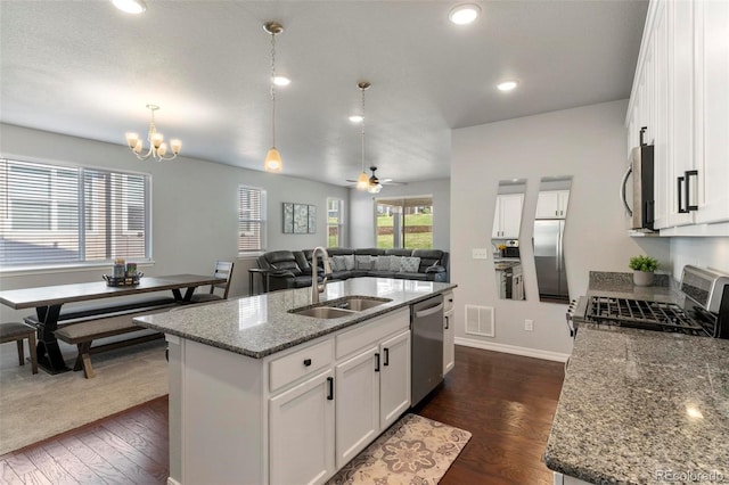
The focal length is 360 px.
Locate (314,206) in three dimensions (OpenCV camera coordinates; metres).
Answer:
(-1.23, -0.89, 8.98)

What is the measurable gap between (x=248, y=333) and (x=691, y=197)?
1716 mm

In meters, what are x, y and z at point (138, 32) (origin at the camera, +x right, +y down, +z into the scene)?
(-1.47, -1.37, 2.35)

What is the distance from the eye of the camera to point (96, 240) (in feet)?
17.1

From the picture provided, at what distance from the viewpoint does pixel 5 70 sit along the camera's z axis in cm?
285

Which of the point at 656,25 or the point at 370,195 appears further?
the point at 370,195

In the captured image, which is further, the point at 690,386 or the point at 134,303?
the point at 134,303

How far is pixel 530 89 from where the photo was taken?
323 cm

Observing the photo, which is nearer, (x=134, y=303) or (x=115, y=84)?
(x=115, y=84)

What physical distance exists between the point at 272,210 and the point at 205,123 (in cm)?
365

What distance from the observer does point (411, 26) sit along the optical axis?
7.45 feet

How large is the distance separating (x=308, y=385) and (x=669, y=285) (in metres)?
3.11

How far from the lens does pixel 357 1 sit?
2027 mm

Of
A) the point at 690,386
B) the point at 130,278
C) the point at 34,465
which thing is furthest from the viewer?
the point at 130,278

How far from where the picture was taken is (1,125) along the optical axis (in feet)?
14.0

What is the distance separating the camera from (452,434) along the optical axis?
2412 mm

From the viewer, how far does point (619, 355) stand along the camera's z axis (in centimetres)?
128

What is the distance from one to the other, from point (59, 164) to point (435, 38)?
5107mm

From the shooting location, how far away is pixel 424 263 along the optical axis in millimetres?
8141

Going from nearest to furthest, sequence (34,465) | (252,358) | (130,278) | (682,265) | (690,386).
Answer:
(690,386), (252,358), (34,465), (682,265), (130,278)

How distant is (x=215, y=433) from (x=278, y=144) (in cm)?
437

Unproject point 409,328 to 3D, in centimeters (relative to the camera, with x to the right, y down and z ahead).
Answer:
(32, 62, 259)

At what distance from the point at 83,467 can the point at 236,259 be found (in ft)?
17.2
